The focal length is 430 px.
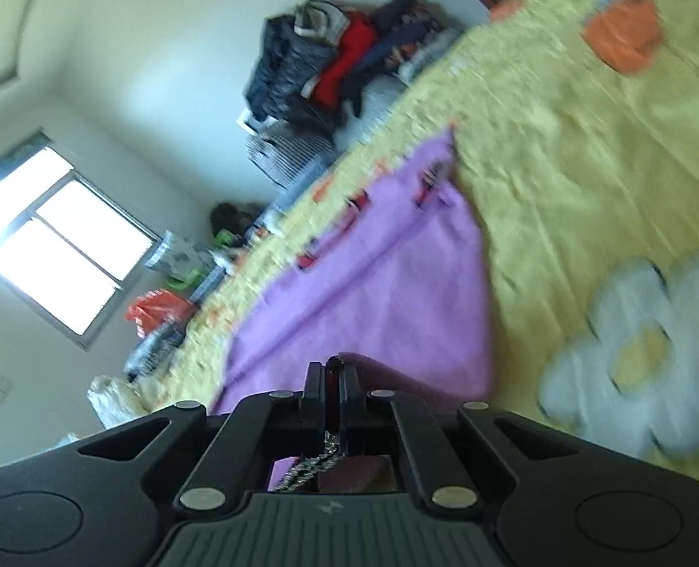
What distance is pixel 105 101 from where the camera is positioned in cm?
291.5

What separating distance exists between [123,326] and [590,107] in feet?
9.470

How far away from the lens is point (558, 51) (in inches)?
15.24

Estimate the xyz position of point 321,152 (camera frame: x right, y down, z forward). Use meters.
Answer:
(-0.157, -0.739, 2.340)

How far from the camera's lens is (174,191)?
337.0 cm

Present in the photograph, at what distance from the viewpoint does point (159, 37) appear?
2.524m

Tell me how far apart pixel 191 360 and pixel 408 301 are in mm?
796

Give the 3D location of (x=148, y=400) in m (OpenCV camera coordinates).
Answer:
(-0.572, 0.339, 1.105)

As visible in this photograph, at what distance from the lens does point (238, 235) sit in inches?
125.10

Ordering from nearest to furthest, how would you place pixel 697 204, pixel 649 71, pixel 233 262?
pixel 697 204 → pixel 649 71 → pixel 233 262

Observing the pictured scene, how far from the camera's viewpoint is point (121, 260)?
2799 millimetres

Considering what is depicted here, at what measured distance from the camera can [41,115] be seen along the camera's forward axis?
2.732 metres

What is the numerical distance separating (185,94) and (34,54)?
1.328 metres

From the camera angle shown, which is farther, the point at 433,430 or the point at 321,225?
the point at 321,225

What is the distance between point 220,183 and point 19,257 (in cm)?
172.5

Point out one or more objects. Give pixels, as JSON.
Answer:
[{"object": "bright window", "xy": [48, 256]}]

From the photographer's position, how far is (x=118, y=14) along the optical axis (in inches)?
94.05

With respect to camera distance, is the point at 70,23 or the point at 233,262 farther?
the point at 70,23
